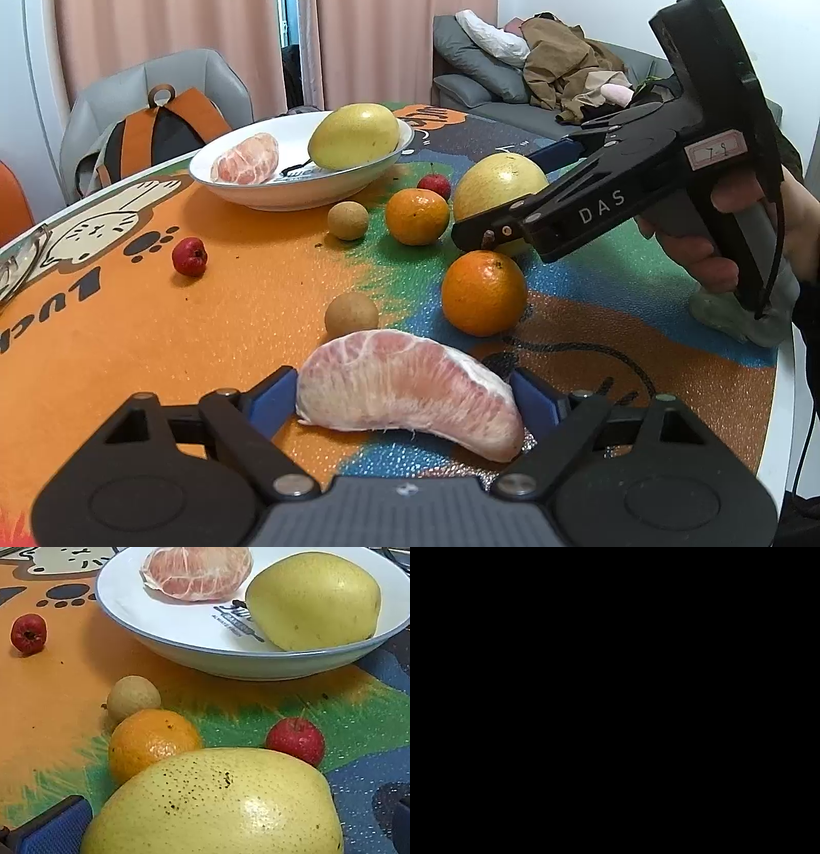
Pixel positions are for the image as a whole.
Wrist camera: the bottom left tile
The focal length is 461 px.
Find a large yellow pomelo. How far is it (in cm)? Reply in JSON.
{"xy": [214, 838], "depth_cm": 10.4}
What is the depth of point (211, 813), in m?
0.107
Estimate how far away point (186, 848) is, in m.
0.103
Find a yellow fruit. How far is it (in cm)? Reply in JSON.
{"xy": [313, 600], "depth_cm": 22.7}
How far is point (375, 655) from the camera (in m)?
0.283
